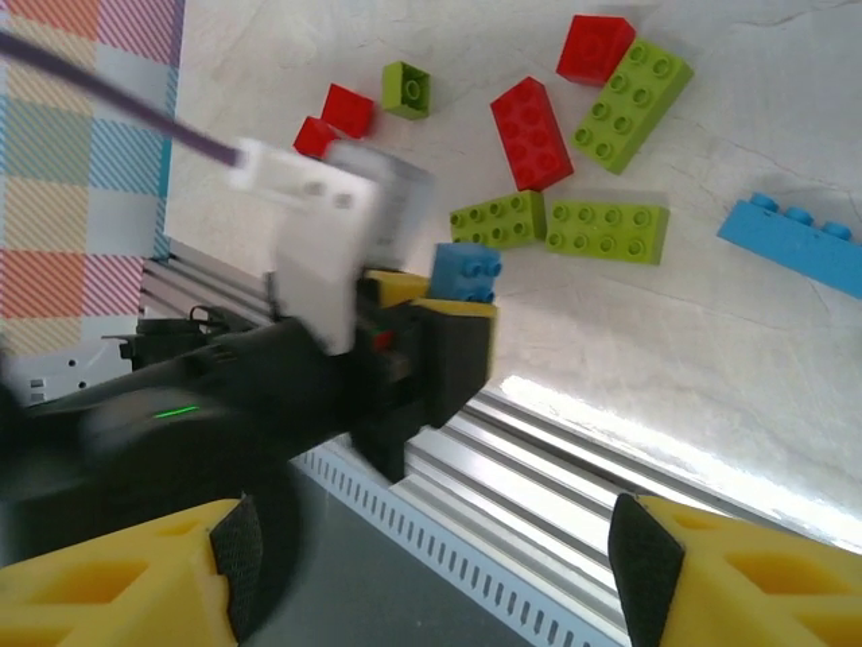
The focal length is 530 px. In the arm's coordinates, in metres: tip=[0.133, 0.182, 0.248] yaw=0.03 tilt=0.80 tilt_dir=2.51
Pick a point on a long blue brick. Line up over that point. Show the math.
Long blue brick: at (795, 240)
Spot straight below the gripper: (718, 386)
Offset right in the picture ≈ 0.037 m
Offset up in the picture ≈ 0.070 m
Picture right, in the arm's axes = (cos(yaw), sin(yaw)) = (cos(0.03), sin(0.03)) = (1.000, 0.030)
Picture up, in the arm's axes = (-sin(yaw), cos(yaw)) = (-0.030, 1.000)
Move = offset right · picture right + offset up · picture up = 0.037 · (1.000, 0.030) + 0.070 · (-0.030, 1.000) = (0.035, 0.071) m
New position = tip + move = (0.133, 0.182) + (0.035, 0.071) = (0.168, 0.253) m
Length of the move = √(0.035² + 0.071²) = 0.079 m
Lined up before the move (within 0.02 m)? 0.079 ≥ 0.02, so no
